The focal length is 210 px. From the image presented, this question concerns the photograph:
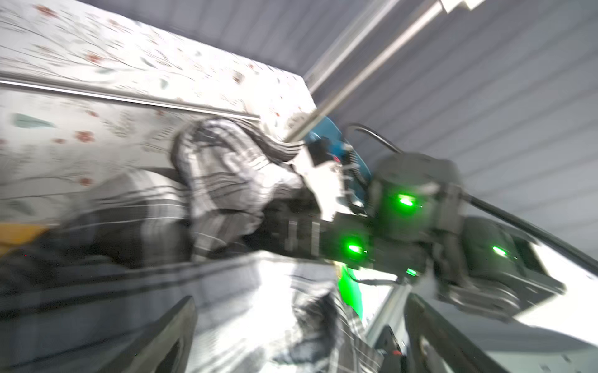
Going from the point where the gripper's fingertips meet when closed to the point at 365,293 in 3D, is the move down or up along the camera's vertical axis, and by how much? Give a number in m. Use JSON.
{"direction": "down", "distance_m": 0.195}

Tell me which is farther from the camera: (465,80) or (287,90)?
(287,90)

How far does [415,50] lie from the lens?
559mm

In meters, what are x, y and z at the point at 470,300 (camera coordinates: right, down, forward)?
(0.144, 0.089, 0.175)

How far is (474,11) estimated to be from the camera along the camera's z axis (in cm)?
47.6

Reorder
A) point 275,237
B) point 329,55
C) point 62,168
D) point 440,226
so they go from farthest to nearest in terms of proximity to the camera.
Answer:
1. point 329,55
2. point 62,168
3. point 275,237
4. point 440,226

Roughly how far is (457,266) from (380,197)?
85mm

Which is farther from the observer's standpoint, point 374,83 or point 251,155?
point 374,83

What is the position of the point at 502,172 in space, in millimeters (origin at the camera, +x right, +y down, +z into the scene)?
(477, -31, 488)

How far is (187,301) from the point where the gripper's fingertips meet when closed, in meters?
0.048

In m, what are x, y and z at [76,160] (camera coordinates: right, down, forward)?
(-0.270, -0.030, 0.254)

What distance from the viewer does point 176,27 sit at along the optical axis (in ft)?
1.434

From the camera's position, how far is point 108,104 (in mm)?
300

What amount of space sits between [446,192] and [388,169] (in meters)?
0.047

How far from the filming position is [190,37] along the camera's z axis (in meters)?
0.466

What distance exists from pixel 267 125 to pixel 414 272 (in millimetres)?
424

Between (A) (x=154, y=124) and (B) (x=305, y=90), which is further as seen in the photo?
(B) (x=305, y=90)

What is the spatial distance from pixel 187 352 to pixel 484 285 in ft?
0.712

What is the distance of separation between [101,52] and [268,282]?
41.6 centimetres

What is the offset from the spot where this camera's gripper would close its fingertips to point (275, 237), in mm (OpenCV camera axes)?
(-25, 0, 125)

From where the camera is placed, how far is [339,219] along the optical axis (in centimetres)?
23.9

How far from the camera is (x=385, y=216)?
18.9 cm

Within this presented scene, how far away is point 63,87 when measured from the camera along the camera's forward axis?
0.898 ft

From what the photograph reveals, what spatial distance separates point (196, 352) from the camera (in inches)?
5.04

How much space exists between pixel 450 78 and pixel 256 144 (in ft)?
1.837

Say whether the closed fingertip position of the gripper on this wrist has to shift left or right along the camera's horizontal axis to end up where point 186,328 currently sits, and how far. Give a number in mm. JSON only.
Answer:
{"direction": "left", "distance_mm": 47}

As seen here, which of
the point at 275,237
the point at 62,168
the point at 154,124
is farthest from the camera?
the point at 154,124
